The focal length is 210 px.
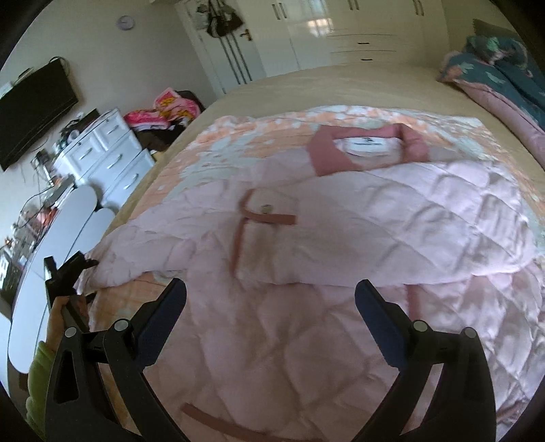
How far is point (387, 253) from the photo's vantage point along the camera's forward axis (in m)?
0.176

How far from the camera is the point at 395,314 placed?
0.069 metres

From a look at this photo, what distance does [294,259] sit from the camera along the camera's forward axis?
0.212 metres

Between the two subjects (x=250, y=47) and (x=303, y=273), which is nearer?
(x=303, y=273)

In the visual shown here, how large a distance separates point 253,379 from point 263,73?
3.153 metres

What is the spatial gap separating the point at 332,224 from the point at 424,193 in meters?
0.129

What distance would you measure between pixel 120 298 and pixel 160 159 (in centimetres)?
56.1

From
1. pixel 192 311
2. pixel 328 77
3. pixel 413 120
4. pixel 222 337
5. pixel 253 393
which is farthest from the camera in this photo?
pixel 328 77

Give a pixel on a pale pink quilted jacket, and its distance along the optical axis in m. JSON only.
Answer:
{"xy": [341, 245], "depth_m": 0.198}

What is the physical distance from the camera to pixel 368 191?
23.1cm

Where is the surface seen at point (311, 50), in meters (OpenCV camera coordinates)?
(0.432, -1.907, 1.670)

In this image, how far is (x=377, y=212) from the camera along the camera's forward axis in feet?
0.676

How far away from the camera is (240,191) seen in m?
0.341

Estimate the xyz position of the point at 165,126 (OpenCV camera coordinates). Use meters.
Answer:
(-0.834, -0.767, 1.358)

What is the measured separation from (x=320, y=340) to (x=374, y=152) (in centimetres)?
32.0

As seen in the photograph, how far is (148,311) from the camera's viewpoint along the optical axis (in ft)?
0.237

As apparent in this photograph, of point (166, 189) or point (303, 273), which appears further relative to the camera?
point (166, 189)

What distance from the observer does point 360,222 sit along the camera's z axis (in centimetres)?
20.5
